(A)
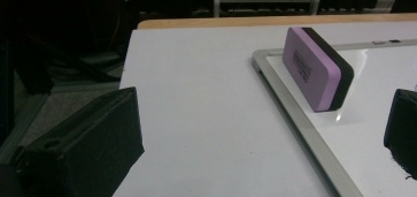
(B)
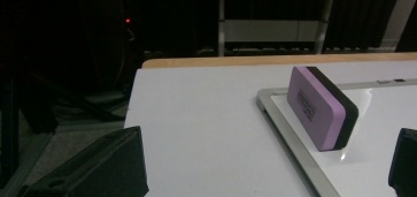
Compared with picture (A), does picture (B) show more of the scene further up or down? up
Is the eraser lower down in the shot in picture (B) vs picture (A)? yes
